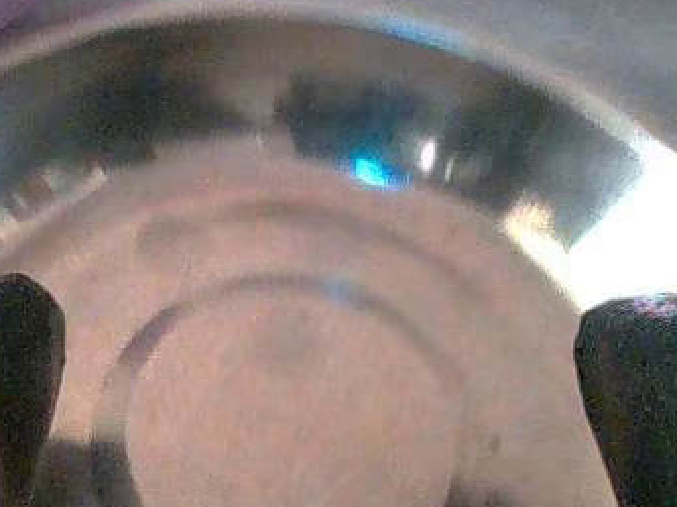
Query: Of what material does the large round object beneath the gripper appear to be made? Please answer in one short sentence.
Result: It appears to be made of shiny metal, possibly stainless steel.
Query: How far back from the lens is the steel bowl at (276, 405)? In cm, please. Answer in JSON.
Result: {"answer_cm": 12.8}
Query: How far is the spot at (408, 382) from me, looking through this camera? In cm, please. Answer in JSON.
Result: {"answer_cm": 13.7}
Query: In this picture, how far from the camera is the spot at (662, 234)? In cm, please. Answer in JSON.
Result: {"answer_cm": 15.5}
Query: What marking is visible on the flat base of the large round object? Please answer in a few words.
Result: A curved, ring-like line
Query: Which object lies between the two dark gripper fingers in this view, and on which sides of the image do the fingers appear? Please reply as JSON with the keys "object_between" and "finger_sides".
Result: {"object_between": "round dish", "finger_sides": ["left", "right"]}
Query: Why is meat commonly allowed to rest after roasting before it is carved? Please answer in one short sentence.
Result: Resting helps the meat retain its juices when it is carved.
